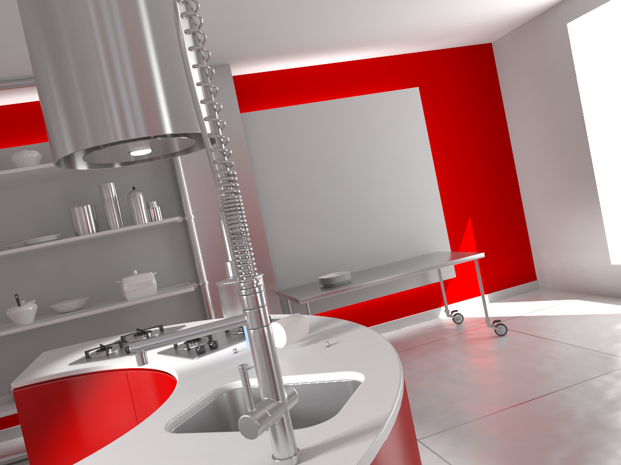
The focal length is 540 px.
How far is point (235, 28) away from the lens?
366 cm

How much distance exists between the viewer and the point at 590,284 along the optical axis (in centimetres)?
493

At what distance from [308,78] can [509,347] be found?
2897 mm

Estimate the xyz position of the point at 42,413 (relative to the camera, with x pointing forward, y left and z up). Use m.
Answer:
(2.02, 1.01, -0.68)

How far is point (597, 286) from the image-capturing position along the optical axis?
16.0ft

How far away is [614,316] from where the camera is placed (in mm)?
4178

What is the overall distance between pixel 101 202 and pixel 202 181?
2.60 feet

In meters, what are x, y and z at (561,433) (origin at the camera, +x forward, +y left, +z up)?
(2.57, -1.20, -0.96)

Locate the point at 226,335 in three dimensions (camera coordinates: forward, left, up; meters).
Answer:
(2.03, 0.32, -0.39)

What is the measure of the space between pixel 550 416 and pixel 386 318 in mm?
2443

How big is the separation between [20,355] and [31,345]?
0.34 ft

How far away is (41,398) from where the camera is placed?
2.02 meters

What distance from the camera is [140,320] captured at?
4239 mm

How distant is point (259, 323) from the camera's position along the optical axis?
872 millimetres

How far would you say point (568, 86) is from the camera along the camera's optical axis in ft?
15.4

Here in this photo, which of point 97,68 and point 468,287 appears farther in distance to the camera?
point 468,287

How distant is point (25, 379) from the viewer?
201 centimetres

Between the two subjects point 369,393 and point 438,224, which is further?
point 438,224

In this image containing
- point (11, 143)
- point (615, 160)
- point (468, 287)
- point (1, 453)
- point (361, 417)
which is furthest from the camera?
point (468, 287)

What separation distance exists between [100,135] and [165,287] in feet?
8.58

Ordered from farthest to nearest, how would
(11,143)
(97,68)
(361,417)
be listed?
(11,143)
(97,68)
(361,417)

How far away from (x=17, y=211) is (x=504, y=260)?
14.6 ft

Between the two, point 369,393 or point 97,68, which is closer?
point 369,393
